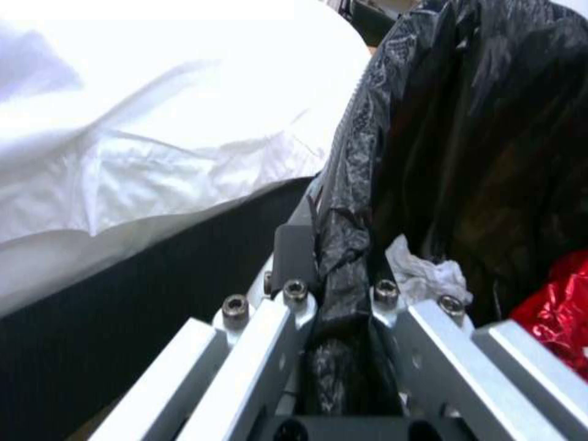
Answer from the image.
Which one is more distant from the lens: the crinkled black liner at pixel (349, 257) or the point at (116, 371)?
The point at (116, 371) is further away.
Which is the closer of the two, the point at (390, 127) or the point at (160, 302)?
Pretty sure it's the point at (390, 127).
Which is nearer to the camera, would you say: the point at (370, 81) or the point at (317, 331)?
The point at (317, 331) is nearer.
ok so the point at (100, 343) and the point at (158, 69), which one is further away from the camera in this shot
It's the point at (100, 343).
